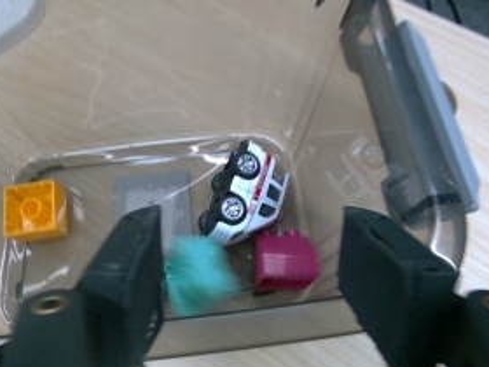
Prompt: In the camera's view, should the gripper head right or left to get from the white toy car to the orange brick at (35, 210)?
Response: left

Prompt: If the orange brick at (35, 210) had been mistakenly moved to exactly where the dark red brick at (283, 259) is, which way would it need to go back in the image, left or right?
Response: left

